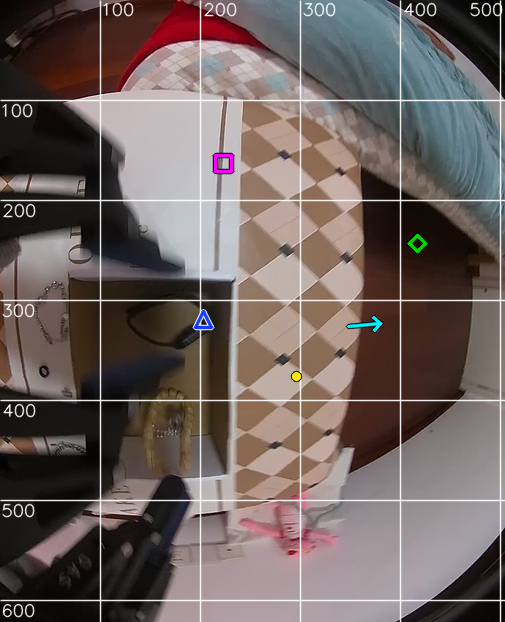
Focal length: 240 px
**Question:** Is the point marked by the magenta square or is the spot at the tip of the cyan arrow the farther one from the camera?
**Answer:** The spot at the tip of the cyan arrow.

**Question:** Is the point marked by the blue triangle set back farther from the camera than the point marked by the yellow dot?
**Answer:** No.

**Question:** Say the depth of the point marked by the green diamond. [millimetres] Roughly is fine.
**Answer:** 936 millimetres.

